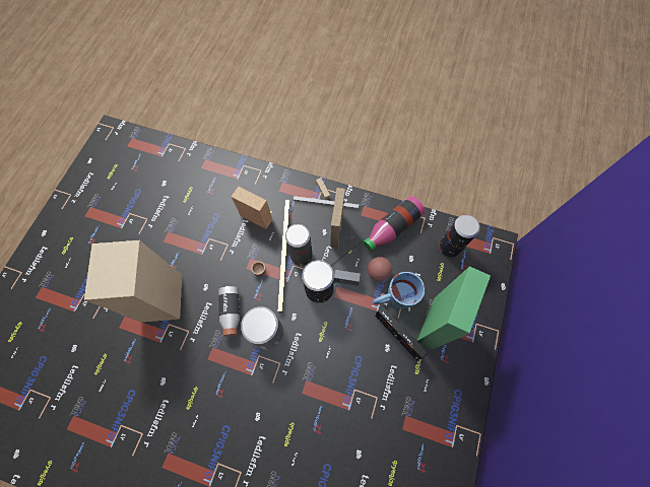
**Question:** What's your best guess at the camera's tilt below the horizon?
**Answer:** 69°

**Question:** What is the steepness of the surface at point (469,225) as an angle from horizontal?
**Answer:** 0°

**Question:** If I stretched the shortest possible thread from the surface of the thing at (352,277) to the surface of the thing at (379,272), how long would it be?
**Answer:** 1.9 cm

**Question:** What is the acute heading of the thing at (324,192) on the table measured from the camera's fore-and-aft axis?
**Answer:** 24°

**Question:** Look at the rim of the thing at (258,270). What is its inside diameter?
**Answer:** 2.8 cm

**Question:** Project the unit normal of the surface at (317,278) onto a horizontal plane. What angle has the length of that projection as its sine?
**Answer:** 0°

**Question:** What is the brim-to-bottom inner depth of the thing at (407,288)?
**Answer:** 6.2 cm

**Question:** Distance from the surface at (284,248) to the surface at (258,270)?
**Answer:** 8.2 cm

